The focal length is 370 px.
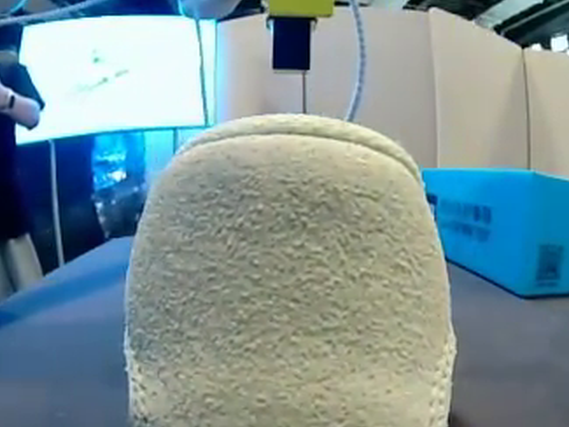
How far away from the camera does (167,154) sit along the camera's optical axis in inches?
76.29

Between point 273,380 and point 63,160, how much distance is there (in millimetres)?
2003

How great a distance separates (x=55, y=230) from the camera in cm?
160.5

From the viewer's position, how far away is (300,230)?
0.070 m

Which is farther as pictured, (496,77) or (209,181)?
(496,77)

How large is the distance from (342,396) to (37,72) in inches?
78.58

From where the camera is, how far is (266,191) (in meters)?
0.072

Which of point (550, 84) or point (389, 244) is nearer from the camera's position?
point (389, 244)

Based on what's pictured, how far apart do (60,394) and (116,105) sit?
1745 mm

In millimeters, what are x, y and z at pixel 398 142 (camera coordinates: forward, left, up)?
(1790, -563, 378)

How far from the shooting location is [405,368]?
0.208 feet

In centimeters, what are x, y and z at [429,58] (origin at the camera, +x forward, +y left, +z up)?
(172.5, -73.3, 85.7)

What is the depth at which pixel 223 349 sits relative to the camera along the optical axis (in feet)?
0.210

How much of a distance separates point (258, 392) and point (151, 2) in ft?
8.551

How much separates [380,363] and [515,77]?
96.76 inches

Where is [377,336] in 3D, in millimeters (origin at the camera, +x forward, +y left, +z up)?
(65, -18, -23)

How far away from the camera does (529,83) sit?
6.174 feet

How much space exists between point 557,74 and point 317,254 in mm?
2515

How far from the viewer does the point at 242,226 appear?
0.071 metres

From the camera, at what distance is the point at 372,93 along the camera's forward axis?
70.91 inches

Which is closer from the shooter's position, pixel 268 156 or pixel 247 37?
pixel 268 156

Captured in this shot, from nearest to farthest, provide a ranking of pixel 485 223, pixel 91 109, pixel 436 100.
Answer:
pixel 485 223
pixel 91 109
pixel 436 100

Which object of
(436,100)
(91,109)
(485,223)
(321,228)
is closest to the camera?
(321,228)
